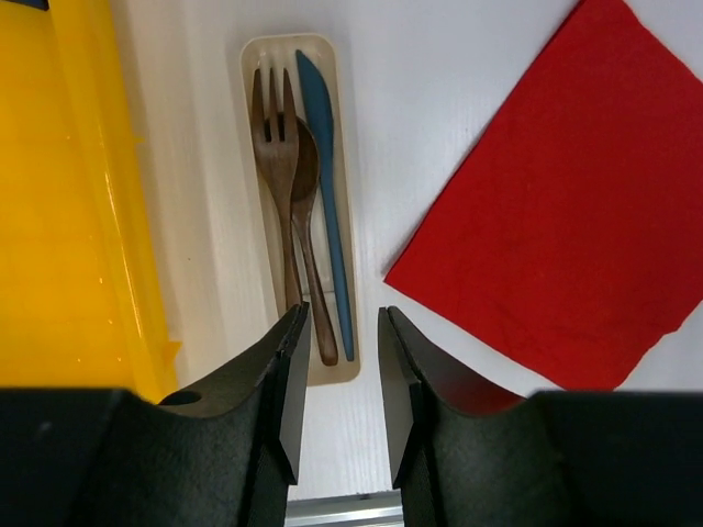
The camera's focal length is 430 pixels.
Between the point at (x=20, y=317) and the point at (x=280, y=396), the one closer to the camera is the point at (x=280, y=396).
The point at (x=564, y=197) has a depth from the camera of 26 cm.
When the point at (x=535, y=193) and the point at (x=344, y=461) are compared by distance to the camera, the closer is the point at (x=535, y=193).
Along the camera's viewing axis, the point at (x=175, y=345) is 27 cm out.
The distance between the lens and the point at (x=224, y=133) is 24 cm.
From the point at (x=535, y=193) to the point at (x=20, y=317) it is 33 cm.
